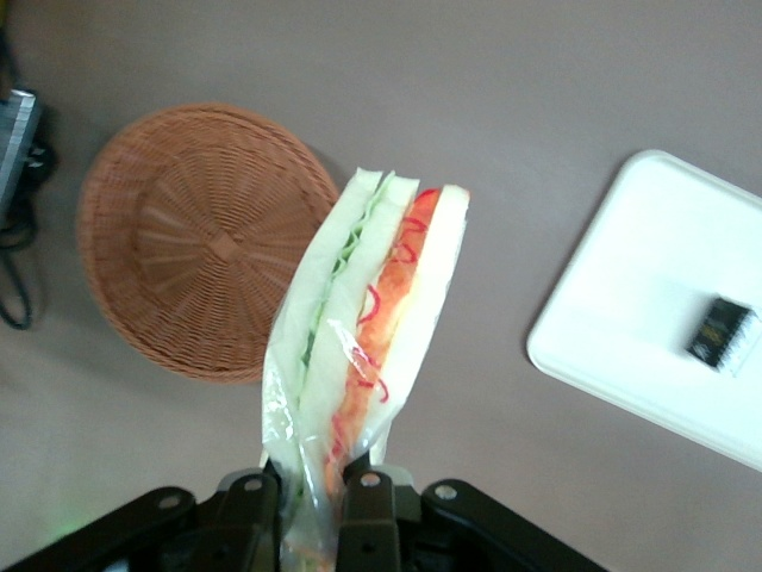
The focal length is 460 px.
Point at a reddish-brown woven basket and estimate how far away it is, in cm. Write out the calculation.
Pixel: (205, 203)
Endpoints: (141, 352), (244, 111)
Apparent span = √((244 - 141)² + (352 - 111)²) = 262 px
Actual span ≈ 28.6 cm
Distance from the camera = focal length × actual span / apparent span = 460 × 28.6 / 262 = 50.2 cm
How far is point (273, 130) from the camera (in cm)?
44.7
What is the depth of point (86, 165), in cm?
52.3
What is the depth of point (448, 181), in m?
0.501
